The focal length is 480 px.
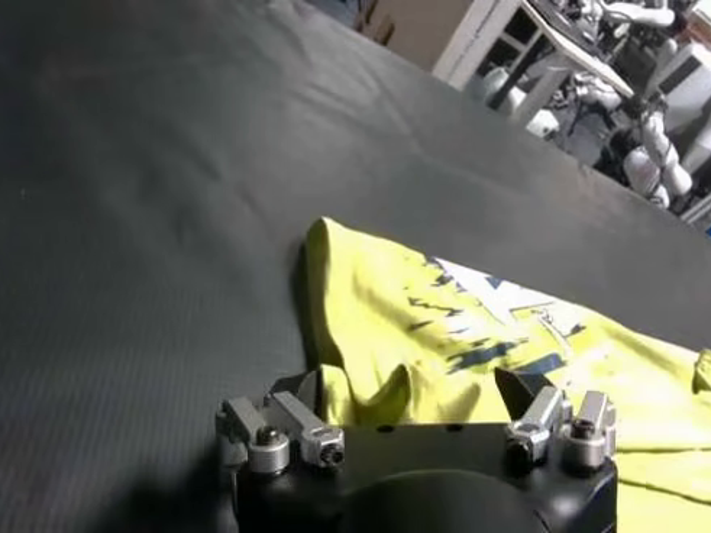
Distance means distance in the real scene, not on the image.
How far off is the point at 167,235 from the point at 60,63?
131mm

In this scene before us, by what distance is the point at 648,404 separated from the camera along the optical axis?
0.333 m

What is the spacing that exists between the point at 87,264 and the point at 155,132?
0.105 m

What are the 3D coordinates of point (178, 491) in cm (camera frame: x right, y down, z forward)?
(-6.4, 8.2, 17.7)

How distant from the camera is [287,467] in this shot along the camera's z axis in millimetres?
155

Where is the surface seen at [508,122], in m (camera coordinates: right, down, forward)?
(0.206, -0.192, 0.620)

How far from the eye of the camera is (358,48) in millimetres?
512

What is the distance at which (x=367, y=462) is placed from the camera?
154 millimetres

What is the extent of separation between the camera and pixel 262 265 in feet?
0.861

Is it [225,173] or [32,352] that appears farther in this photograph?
[225,173]

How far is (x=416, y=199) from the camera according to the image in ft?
1.266

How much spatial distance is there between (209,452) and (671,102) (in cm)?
229.2

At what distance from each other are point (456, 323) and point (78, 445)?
0.194 metres

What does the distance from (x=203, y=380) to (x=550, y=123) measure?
10.333ft

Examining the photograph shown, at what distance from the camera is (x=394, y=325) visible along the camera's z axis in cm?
26.9

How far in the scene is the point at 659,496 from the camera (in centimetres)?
28.0

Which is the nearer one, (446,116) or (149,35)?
(149,35)

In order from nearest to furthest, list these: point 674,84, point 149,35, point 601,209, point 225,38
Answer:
point 149,35
point 225,38
point 601,209
point 674,84

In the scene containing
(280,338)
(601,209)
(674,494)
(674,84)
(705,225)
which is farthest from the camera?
(705,225)

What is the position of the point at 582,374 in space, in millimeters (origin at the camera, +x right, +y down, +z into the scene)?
(163, 77, 327)

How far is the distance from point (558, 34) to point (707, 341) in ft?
3.824

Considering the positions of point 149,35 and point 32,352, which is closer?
point 32,352

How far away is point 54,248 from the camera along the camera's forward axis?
0.211m
